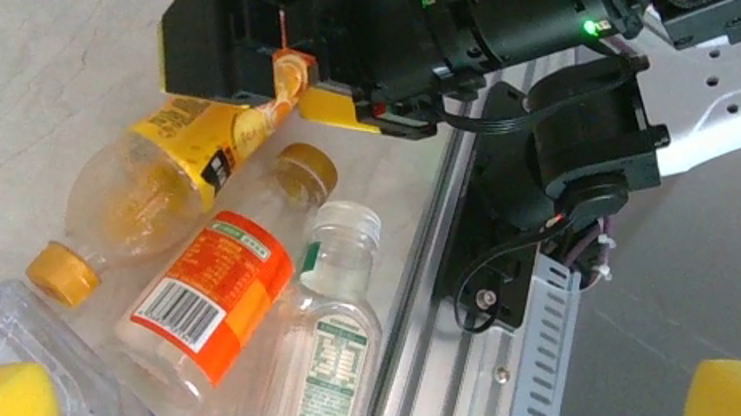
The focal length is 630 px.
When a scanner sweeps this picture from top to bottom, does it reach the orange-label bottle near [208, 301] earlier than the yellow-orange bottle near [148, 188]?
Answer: No.
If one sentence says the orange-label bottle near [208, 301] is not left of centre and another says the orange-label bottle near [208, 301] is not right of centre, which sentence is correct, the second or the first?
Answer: The second.
